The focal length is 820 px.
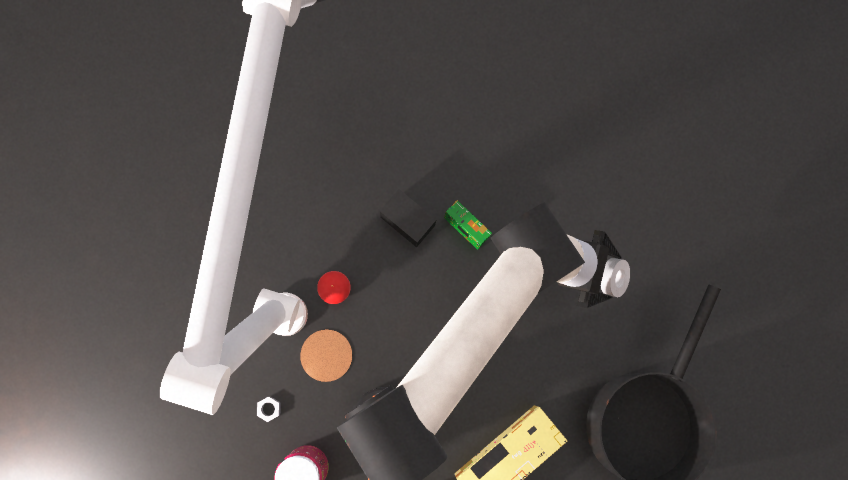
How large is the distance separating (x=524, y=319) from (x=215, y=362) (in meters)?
0.70

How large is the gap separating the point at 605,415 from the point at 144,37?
1.13 m

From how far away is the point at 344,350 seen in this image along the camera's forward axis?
1.50m

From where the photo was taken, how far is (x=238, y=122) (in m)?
1.03

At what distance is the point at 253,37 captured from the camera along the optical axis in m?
1.05

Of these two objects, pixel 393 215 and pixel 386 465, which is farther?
pixel 393 215

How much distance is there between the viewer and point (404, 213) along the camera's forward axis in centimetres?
147.1

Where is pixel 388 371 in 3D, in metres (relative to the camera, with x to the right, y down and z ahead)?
(-0.065, 0.241, 1.496)

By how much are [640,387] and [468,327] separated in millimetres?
571

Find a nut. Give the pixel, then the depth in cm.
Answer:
[263,414], 146.2 cm

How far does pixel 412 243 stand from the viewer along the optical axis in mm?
1524

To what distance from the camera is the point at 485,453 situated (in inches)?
55.93

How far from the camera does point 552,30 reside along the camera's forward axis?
160.0 centimetres

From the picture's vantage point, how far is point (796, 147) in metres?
1.58

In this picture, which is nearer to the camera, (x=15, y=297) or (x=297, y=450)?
(x=297, y=450)

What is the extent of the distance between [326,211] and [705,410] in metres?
0.76

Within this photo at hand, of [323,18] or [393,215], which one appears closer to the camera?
[393,215]

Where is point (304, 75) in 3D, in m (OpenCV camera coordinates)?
(-0.230, -0.317, 1.573)
